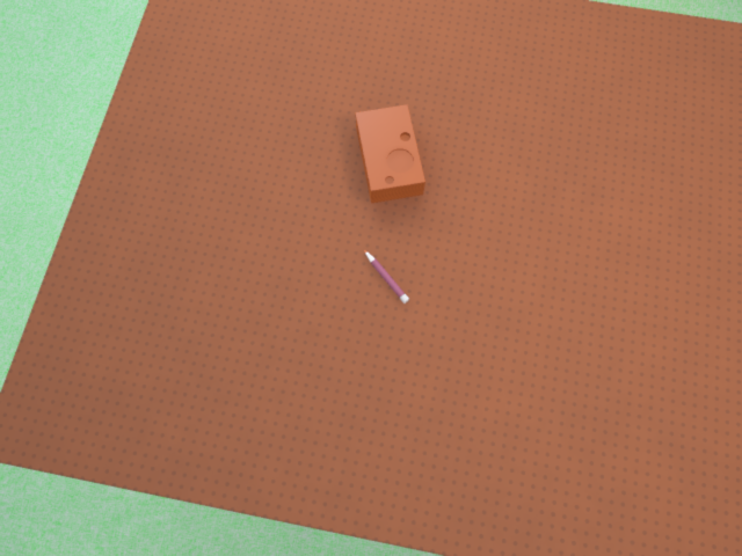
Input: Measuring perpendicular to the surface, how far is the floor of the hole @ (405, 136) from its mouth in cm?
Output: 0.7 cm
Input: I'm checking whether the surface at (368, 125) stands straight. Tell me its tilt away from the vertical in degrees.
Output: 90 degrees
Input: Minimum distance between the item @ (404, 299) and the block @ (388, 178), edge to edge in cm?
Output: 7.4 cm
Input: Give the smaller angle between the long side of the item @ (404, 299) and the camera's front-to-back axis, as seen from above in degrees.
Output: 37 degrees
